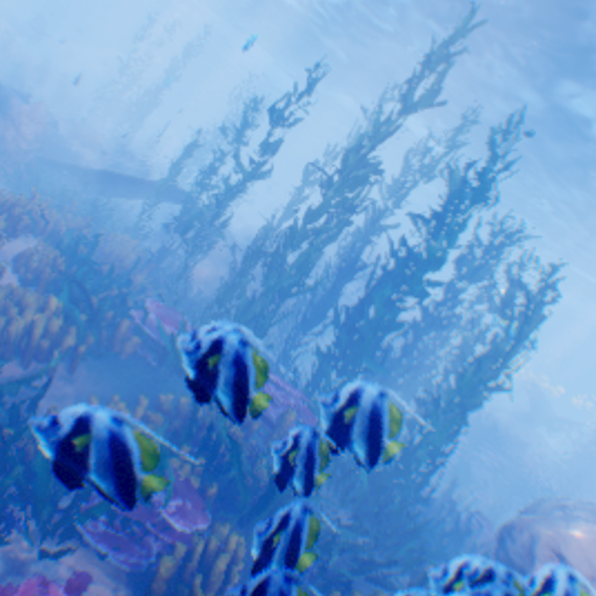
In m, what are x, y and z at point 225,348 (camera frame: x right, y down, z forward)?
(-0.39, 0.24, 3.93)

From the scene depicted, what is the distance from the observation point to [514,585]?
469 centimetres

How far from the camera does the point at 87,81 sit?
54689 millimetres

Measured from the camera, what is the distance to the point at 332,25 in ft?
112

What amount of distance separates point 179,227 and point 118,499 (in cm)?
1343

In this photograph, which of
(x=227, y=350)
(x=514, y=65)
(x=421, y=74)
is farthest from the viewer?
(x=514, y=65)

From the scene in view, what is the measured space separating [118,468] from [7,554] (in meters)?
3.71

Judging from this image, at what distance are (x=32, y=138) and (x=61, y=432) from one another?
57.5ft

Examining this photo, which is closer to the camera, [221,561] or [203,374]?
[203,374]

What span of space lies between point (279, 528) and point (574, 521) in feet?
26.8

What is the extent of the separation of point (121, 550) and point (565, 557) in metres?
6.58

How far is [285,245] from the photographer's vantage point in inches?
483

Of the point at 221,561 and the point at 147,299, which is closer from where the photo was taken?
the point at 221,561

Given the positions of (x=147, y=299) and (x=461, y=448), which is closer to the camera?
(x=147, y=299)

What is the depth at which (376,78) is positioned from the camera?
38344 mm

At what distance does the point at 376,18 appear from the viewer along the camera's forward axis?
1135 inches

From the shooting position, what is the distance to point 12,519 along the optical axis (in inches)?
288

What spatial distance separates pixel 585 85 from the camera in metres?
21.6

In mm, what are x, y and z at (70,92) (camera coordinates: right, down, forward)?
(-16805, -15312, 50308)

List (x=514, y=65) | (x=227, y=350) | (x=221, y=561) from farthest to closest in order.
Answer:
(x=514, y=65), (x=221, y=561), (x=227, y=350)

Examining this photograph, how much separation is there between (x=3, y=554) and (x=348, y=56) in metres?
35.2

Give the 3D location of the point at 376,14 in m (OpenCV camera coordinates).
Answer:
(3.29, -11.95, 28.28)

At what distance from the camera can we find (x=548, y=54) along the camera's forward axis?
2130 cm
